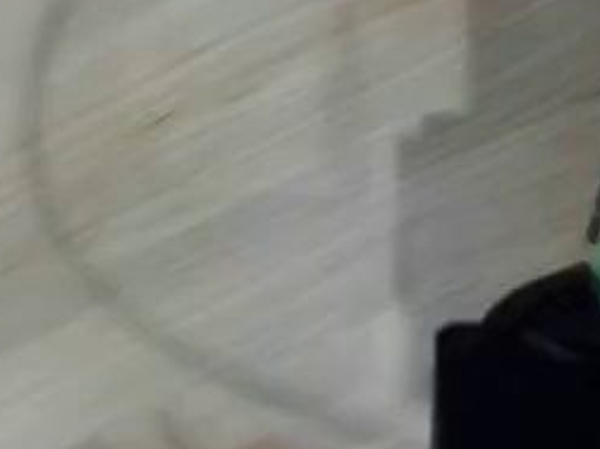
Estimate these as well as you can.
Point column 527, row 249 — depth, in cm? About 32.6 centimetres
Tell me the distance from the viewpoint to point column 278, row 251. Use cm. About 33.4 centimetres
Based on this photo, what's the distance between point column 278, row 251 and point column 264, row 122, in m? About 0.049 metres
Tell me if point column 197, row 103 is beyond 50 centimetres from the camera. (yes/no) No
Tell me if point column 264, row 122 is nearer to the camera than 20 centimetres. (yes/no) No
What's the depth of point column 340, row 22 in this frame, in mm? About 314 millimetres
